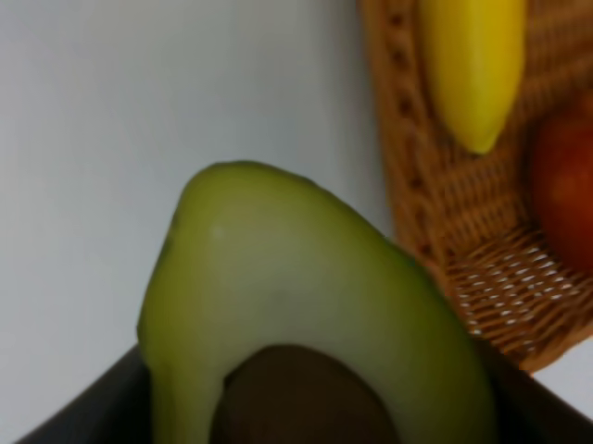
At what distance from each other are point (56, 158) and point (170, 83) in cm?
4.9

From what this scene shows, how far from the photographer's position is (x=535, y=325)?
0.798ft

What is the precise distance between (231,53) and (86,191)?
75mm

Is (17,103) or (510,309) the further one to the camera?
(510,309)

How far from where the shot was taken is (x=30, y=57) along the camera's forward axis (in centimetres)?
18.8

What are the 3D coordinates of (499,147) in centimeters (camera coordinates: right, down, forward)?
(9.3, -3.6, 25.7)

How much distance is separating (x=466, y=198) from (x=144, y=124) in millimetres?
147

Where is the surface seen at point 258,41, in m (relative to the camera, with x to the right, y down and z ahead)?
(-0.014, -0.071, 0.217)

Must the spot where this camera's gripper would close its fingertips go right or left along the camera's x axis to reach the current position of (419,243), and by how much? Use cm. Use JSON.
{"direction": "right", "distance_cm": 3.7}

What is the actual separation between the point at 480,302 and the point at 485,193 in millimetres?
51

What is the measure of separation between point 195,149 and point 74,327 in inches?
3.42

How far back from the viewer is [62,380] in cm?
9.6

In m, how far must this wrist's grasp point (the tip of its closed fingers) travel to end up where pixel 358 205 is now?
0.148

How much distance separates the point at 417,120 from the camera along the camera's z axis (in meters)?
0.178

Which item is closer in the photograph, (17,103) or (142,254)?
(17,103)

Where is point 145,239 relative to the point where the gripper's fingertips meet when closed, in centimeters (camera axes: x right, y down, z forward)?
(-6.5, -2.5, 10.6)

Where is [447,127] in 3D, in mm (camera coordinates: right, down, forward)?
(61, -39, 225)

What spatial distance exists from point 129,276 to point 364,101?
12.4cm

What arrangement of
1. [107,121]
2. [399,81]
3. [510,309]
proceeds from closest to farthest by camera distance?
[399,81]
[107,121]
[510,309]

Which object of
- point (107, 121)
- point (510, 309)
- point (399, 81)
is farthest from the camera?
point (510, 309)

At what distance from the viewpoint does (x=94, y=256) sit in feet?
0.720

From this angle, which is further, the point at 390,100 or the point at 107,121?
the point at 107,121

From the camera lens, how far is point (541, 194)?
0.237 m

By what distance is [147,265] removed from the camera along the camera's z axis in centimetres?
22.9

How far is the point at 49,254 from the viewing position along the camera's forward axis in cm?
21.3

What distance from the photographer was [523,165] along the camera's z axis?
0.872ft

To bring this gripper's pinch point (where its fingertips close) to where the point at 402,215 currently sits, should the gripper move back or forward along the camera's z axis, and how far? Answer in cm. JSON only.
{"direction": "forward", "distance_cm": 6.6}
